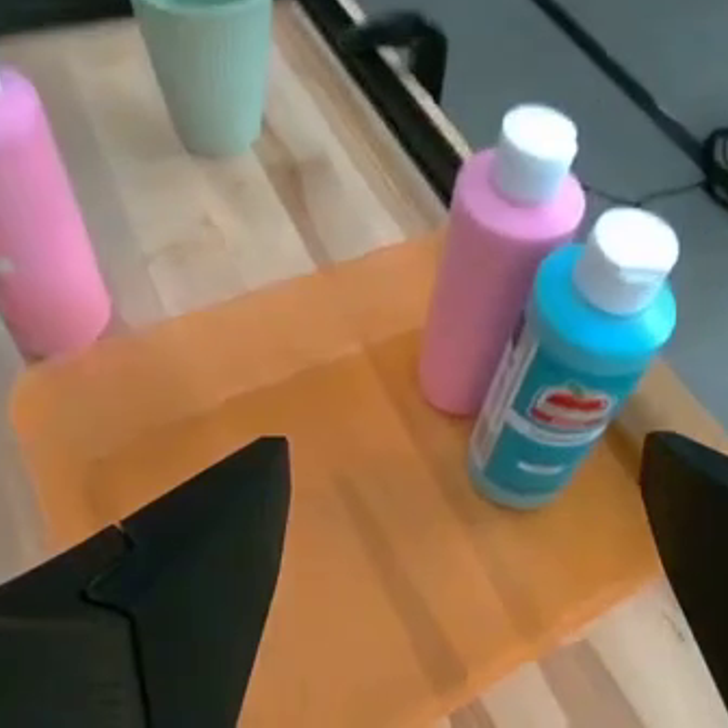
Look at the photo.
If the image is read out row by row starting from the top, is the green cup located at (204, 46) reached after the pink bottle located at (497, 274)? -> no
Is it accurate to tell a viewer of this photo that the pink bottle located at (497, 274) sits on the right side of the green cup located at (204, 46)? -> yes
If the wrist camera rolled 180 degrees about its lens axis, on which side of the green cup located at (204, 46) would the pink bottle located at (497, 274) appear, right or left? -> left
